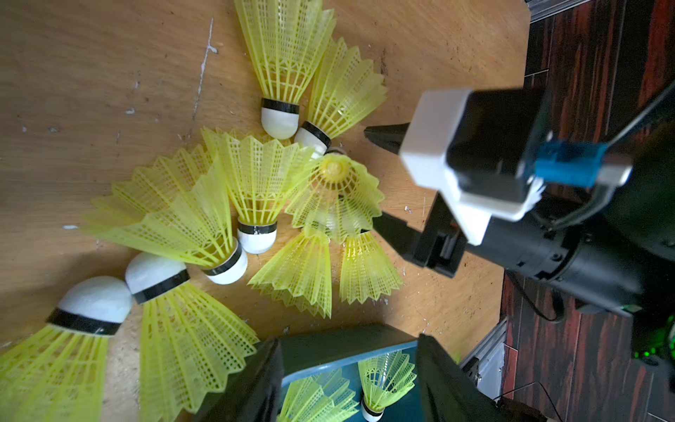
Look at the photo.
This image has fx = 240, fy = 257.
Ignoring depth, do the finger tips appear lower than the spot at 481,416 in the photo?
Nope.

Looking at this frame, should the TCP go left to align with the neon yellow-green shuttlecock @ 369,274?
nope

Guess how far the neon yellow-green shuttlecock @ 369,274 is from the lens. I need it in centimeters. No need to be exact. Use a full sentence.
The camera sees the neon yellow-green shuttlecock @ 369,274 at a depth of 22 centimeters.

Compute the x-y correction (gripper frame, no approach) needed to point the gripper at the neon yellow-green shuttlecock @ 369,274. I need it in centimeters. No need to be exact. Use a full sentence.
The sideways and vertical offset from the gripper's axis to the neon yellow-green shuttlecock @ 369,274 is 2 centimeters to the right and 6 centimeters down.

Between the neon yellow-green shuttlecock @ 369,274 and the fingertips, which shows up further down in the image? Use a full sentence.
The fingertips are further down in the image.

